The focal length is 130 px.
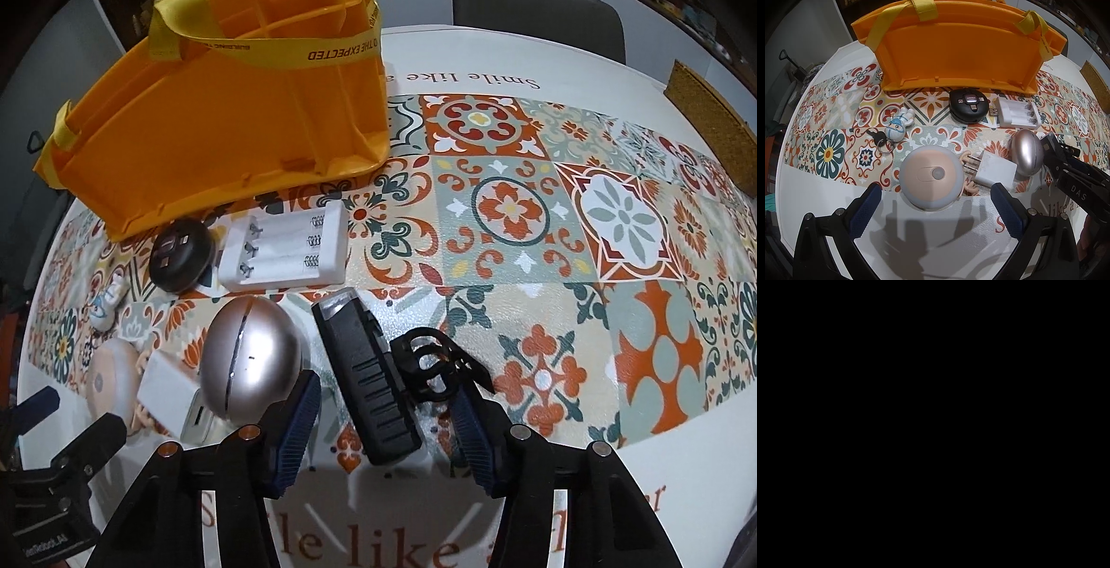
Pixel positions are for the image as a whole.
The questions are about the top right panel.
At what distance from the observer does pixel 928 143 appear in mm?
175

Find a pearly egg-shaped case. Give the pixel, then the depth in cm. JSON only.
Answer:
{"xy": [1027, 153], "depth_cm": 13.2}

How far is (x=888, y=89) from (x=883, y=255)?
0.254 metres

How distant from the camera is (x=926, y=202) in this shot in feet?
0.411

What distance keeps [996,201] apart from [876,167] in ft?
0.497

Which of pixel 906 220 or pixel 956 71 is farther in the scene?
pixel 956 71

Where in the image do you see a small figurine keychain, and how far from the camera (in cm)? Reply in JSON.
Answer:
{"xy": [898, 125], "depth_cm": 16.1}

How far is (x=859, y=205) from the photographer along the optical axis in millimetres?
75

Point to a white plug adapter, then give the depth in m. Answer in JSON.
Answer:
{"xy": [993, 170], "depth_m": 0.134}

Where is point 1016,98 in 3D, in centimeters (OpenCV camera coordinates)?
(14.4, -8.7, 19.5)

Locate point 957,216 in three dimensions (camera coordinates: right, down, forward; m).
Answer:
(0.026, 0.083, 0.141)

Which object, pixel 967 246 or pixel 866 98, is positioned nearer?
pixel 967 246

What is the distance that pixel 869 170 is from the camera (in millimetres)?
167

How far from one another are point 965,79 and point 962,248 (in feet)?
0.802

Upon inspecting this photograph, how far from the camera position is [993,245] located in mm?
122

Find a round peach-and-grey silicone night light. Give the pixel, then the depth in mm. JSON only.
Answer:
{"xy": [931, 174], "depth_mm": 128}

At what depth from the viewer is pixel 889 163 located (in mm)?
169

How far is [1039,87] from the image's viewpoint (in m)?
0.205

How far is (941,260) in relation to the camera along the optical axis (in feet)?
0.397

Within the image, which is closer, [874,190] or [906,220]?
[874,190]

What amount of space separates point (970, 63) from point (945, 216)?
0.210 m
